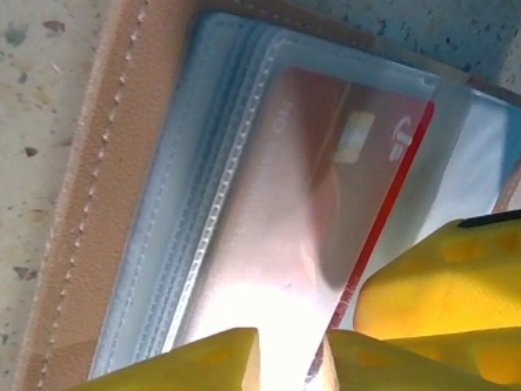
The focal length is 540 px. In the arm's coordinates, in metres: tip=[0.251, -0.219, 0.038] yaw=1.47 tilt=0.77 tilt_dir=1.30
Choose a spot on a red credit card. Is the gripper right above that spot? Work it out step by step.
Red credit card: at (319, 189)
Where the gripper would land: (234, 305)
Offset right in the image ≈ 0.021 m
Offset up in the image ≈ 0.018 m
Image right, in the arm's axes = (cos(yaw), sin(yaw)) = (cos(1.47), sin(1.47)) = (0.101, 0.995)
Image up, in the arm's axes = (-sin(yaw), cos(yaw)) = (-0.995, 0.101)
Move = offset right × image right + offset up × image up = 0.021 × (0.101, 0.995) + 0.018 × (-0.995, 0.101) = (-0.016, 0.023) m
New position = tip + move = (0.251, -0.219) + (-0.016, 0.023) = (0.235, -0.196) m
Distance to move = √((-0.016)² + 0.023²) = 0.028 m
Lined up (within 0.02 m)? 0.028 ≥ 0.02, so no
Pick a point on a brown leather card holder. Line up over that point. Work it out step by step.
Brown leather card holder: at (105, 175)
Where the gripper would land: (234, 305)
Offset right in the image ≈ -0.016 m
Offset up in the image ≈ 0.035 m
Image right, in the arm's axes = (cos(yaw), sin(yaw)) = (cos(1.47), sin(1.47)) = (0.101, 0.995)
Image up, in the arm's axes = (-sin(yaw), cos(yaw)) = (-0.995, 0.101)
Move = offset right × image right + offset up × image up = -0.016 × (0.101, 0.995) + 0.035 × (-0.995, 0.101) = (-0.036, -0.012) m
New position = tip + move = (0.251, -0.219) + (-0.036, -0.012) = (0.215, -0.231) m
Distance to move = √((-0.036)² + (-0.012)²) = 0.038 m
Lined up already (within 0.02 m)? 0.038 ≥ 0.02, so no
